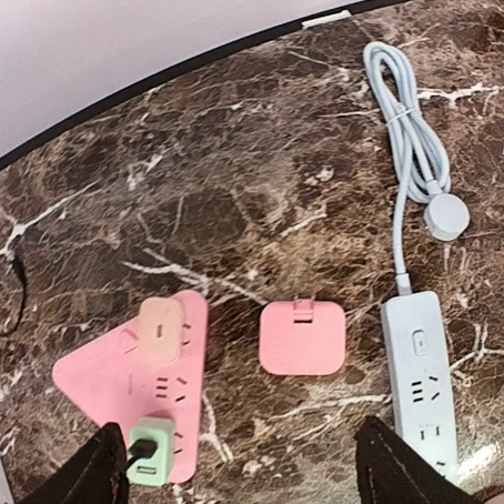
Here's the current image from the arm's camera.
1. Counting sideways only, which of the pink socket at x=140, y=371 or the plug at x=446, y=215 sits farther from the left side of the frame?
The plug
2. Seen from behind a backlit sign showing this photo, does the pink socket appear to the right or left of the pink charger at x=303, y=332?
Right
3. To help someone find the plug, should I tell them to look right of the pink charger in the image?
Yes
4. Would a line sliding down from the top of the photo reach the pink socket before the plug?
No
